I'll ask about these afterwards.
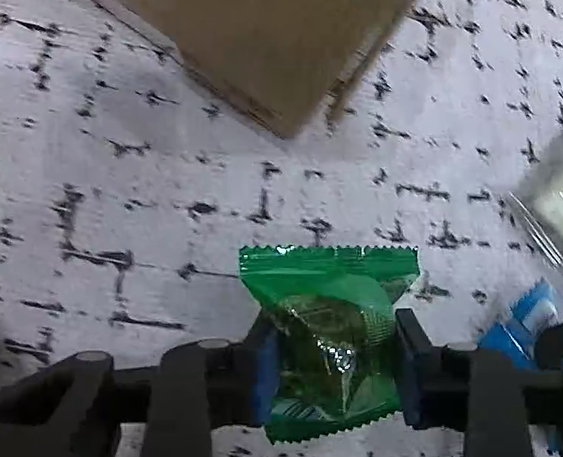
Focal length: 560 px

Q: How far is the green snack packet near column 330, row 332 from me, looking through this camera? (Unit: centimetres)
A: Approximately 13 cm.
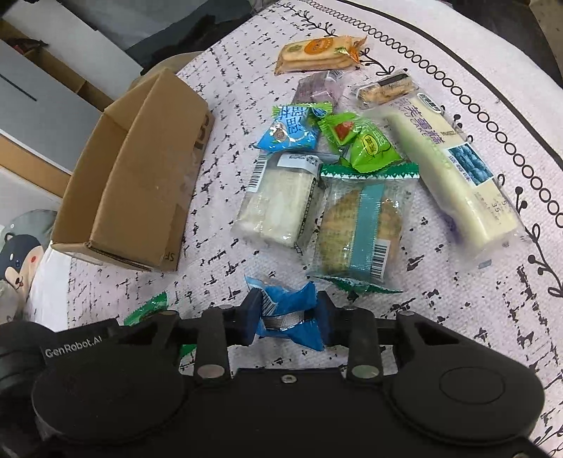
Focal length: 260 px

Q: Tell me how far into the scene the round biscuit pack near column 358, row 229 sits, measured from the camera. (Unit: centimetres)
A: It's 14 cm away.
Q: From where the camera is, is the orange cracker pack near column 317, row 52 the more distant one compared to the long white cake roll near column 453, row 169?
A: yes
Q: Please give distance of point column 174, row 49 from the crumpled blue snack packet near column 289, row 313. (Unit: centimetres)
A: Around 174 cm.
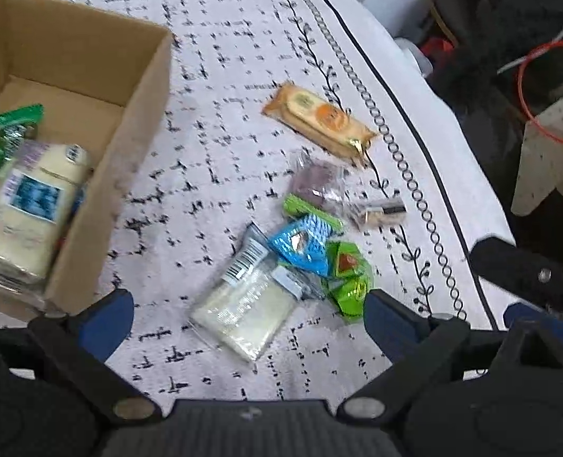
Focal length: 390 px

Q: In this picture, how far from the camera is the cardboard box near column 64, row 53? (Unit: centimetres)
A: It's roughly 25 cm from the lens.
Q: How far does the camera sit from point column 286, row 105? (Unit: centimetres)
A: Roughly 33 cm from the viewpoint.
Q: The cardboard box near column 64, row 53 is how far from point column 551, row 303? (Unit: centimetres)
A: Best guess: 35 cm.
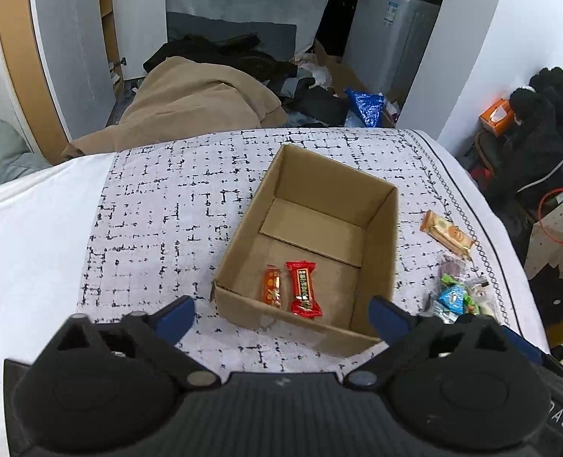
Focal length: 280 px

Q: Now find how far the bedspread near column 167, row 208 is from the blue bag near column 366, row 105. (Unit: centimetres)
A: ~104 cm
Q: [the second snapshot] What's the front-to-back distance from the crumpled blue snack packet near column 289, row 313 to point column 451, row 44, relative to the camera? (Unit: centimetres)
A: Roughly 3 cm farther from the camera.
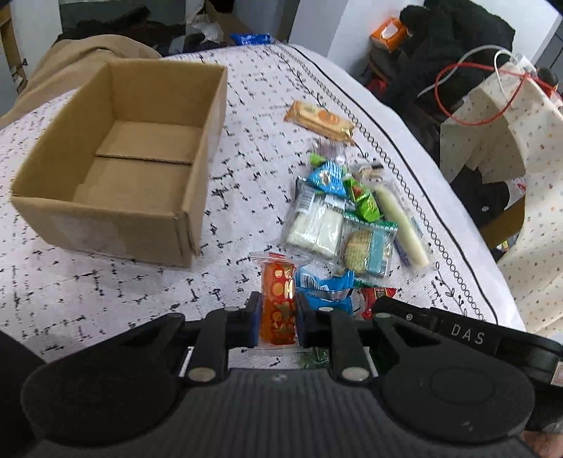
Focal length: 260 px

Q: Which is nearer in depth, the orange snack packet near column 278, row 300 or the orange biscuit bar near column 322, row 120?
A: The orange snack packet, by the look of it.
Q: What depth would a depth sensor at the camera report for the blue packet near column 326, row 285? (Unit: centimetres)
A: Somewhere near 23 cm.
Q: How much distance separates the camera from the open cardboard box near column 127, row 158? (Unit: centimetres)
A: Roughly 26 cm from the viewpoint.
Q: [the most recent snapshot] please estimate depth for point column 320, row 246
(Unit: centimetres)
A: Roughly 25 cm.
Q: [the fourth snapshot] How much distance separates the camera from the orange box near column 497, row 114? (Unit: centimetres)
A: About 72 cm from the camera.
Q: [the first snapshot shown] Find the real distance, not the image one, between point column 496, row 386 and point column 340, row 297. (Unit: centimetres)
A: approx 5 cm
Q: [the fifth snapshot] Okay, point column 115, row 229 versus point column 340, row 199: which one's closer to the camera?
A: Looks like point column 115, row 229.
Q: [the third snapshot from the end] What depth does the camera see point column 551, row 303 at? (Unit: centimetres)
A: It's roughly 12 cm from the lens.
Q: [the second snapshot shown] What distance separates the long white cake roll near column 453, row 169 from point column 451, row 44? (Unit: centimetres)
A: ~16 cm
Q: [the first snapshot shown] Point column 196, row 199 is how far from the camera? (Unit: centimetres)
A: Its depth is about 19 cm.
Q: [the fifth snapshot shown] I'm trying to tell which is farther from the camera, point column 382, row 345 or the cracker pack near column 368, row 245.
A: the cracker pack near column 368, row 245
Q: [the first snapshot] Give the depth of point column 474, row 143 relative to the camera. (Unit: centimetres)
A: About 21 cm.
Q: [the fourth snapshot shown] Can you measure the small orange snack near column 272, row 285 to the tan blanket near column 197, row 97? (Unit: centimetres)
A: They're about 57 cm apart.
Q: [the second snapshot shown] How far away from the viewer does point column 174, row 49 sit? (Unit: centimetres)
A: Around 122 cm.
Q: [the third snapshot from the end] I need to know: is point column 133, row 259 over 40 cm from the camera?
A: no
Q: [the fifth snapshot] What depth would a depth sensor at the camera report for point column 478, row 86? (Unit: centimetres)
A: It's about 32 cm away.
